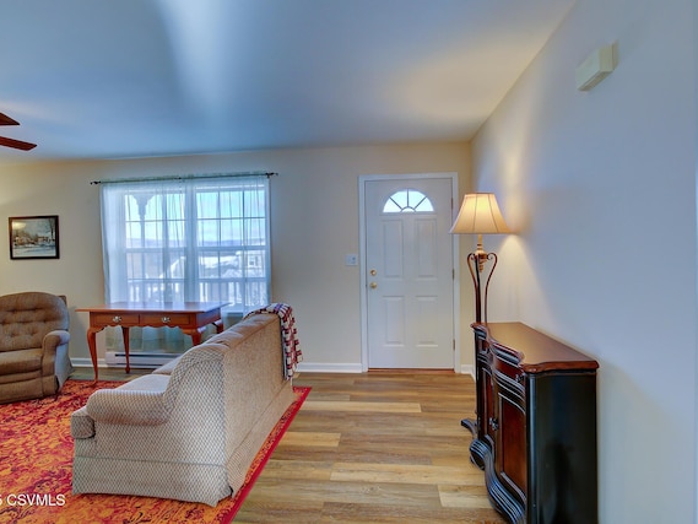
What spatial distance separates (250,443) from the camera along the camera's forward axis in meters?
2.09

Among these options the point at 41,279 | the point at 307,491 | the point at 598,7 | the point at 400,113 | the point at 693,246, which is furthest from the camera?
the point at 41,279

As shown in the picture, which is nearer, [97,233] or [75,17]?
[75,17]

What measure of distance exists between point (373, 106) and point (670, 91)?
1.83m

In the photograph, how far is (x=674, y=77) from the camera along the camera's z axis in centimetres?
103

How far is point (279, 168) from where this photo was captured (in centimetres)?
371

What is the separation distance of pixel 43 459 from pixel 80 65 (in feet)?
7.78

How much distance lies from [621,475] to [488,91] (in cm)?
222

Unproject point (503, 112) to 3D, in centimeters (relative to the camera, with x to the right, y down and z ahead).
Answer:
(110, -106, 251)

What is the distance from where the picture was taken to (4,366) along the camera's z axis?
2953 mm

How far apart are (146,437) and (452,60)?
2587 millimetres

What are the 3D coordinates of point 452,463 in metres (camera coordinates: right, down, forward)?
(0.61, 1.19, 2.09)

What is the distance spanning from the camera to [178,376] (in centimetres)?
172

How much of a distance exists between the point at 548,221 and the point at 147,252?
3790mm

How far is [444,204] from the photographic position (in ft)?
11.7

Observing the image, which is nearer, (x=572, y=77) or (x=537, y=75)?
(x=572, y=77)

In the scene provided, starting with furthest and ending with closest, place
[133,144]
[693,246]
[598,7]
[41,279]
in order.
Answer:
[41,279] > [133,144] > [598,7] > [693,246]

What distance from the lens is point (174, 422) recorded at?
1.76 meters

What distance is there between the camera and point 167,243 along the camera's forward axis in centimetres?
378

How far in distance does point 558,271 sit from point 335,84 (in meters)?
1.69

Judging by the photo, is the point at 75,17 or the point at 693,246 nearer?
the point at 693,246

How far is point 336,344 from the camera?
12.1 ft

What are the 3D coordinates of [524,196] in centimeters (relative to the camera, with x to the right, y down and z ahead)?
(107, -40, 216)
